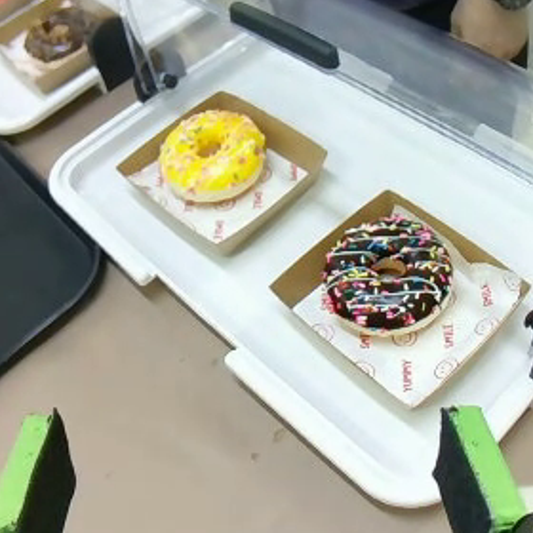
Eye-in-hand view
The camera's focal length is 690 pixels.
the yellow donut at pixel (214, 155) measured width: 4 in.
gripper opening for the dark sprinkled donut at pixel (387, 275): 4 in.
farther from lens, the white plastic tray at pixel (379, 440) or the yellow donut at pixel (214, 155): The yellow donut.
